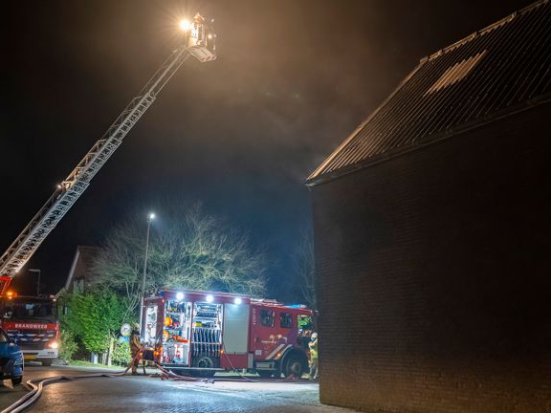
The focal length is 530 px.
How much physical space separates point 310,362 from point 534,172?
609 inches

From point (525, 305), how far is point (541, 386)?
1.21 meters

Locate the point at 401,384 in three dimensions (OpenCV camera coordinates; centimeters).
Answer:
(239, 339, 1016)

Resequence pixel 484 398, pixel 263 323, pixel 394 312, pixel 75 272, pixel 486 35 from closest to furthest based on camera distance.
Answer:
pixel 484 398 < pixel 394 312 < pixel 486 35 < pixel 263 323 < pixel 75 272

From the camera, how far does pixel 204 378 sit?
1959cm

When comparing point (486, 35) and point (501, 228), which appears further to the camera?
point (486, 35)

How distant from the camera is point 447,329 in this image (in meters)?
9.54

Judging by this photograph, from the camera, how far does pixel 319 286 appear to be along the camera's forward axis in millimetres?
12694

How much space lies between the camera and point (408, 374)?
10.0 meters

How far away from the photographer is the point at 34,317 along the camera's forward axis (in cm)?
2309

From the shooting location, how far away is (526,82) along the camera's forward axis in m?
9.39

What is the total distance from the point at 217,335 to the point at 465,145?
12795mm

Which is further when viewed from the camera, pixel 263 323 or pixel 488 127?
pixel 263 323

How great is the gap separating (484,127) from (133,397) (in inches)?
364

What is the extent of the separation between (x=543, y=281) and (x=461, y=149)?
2874 millimetres

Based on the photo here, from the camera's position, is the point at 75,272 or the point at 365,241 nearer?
the point at 365,241

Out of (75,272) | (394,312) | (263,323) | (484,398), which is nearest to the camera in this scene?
(484,398)

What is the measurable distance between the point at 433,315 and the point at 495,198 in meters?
2.38

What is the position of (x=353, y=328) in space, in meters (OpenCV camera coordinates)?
(1.68, 2.62, 11.49)

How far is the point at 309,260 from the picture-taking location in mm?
41724

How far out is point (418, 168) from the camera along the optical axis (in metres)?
10.7

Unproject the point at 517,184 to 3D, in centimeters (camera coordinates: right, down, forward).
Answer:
(399, -35, 886)

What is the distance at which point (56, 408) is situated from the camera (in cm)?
989
